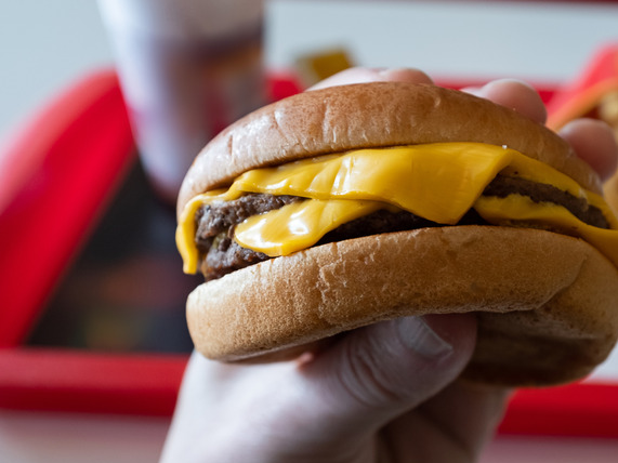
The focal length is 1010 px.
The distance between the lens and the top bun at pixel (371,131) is 218mm.
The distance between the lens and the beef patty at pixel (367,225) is 218mm.
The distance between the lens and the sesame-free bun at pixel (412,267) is 209mm.
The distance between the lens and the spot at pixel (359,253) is 211mm.
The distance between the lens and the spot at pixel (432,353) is 250mm.
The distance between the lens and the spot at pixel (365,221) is 219mm.
